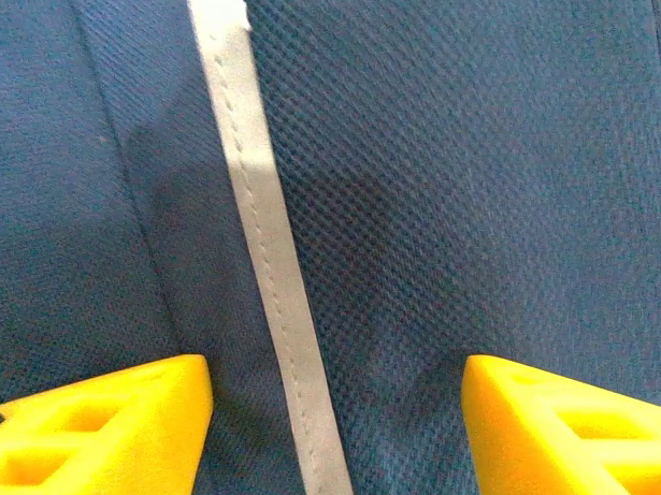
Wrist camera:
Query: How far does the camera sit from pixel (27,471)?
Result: About 6.0 centimeters.
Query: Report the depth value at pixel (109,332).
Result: About 10.1 centimeters.
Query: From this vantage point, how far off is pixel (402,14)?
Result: About 8.3 centimeters.
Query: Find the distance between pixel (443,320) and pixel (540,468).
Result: About 3.6 centimeters.
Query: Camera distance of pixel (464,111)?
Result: About 8.8 centimeters.
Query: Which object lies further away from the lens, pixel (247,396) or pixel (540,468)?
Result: Pixel (247,396).
